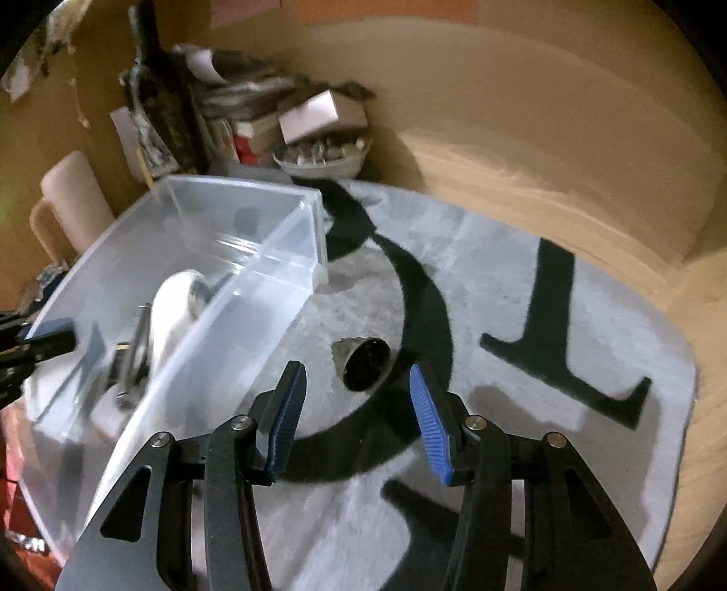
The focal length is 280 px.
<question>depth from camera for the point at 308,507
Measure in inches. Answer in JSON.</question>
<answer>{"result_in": 4.6}</answer>
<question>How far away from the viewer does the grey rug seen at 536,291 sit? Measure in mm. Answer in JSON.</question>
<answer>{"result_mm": 197}</answer>
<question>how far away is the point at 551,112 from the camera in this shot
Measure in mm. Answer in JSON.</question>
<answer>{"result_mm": 175}</answer>
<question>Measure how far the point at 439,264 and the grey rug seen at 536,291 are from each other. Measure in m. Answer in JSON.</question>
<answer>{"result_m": 0.087}</answer>
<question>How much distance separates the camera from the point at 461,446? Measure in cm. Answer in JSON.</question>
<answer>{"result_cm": 7.0}</answer>
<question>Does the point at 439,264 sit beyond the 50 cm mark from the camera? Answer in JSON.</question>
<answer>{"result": false}</answer>
